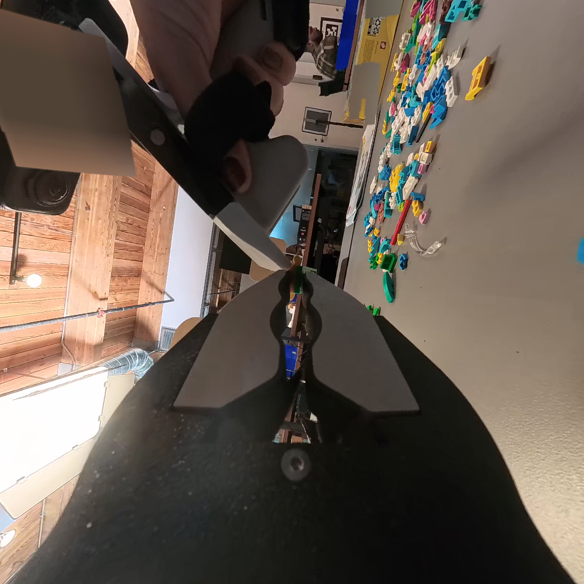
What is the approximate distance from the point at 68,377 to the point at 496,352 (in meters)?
0.873

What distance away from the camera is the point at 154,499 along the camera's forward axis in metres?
0.045

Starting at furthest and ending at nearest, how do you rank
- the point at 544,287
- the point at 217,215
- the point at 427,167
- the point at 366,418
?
the point at 427,167, the point at 217,215, the point at 544,287, the point at 366,418

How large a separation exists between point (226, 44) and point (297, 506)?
0.620ft

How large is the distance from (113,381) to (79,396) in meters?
0.091

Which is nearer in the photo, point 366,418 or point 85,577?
point 85,577

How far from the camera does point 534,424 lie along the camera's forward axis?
8.6cm

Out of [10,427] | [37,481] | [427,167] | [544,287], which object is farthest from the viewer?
[37,481]

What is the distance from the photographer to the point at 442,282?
159 mm

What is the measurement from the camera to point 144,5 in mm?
102

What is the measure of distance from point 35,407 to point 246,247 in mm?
746

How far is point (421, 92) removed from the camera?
0.250 m

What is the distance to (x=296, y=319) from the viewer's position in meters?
1.835

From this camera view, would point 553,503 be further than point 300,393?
No

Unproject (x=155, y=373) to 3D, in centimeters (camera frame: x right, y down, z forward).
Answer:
(-3.9, 2.4, 7.2)

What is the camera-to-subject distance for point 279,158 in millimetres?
126

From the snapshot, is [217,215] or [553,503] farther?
[217,215]

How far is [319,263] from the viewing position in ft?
5.898

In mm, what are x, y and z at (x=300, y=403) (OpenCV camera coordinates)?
(20, 247, 553)

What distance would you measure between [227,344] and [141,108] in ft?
0.330

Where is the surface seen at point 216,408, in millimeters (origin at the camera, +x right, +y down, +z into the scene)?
(-19, 30, 63)

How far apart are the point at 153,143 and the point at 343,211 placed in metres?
4.058

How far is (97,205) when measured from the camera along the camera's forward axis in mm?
2785
